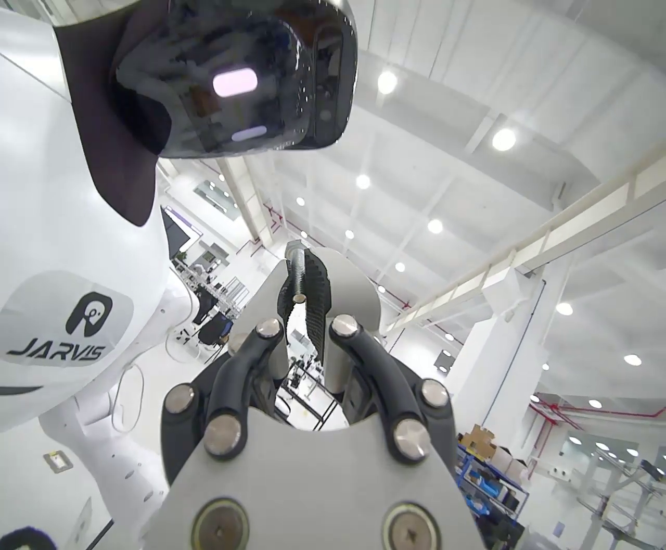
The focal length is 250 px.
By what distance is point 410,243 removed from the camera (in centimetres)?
574.9

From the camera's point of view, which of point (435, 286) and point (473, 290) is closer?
point (473, 290)

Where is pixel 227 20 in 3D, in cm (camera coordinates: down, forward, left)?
(-19.4, 18.5, 7.0)

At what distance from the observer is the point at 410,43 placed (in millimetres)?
2910

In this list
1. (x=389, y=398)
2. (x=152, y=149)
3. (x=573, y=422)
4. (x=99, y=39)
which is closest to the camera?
(x=389, y=398)

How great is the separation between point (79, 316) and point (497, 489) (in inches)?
245.29

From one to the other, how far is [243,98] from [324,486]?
276 millimetres

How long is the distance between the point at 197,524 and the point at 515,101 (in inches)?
164.41

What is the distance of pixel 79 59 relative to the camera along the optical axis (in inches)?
6.68

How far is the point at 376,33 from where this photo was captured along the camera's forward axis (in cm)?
303.0

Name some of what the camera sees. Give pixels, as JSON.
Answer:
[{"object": "small threaded bolt", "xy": [296, 278]}]

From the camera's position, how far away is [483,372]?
4412mm

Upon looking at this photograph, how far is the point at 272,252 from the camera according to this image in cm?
780.0

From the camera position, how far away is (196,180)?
756.3 centimetres

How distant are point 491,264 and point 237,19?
226.18 inches

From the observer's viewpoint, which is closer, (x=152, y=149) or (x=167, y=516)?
(x=167, y=516)

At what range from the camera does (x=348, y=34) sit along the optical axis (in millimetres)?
201

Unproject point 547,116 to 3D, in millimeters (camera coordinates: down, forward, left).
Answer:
(-1796, 2675, -2736)
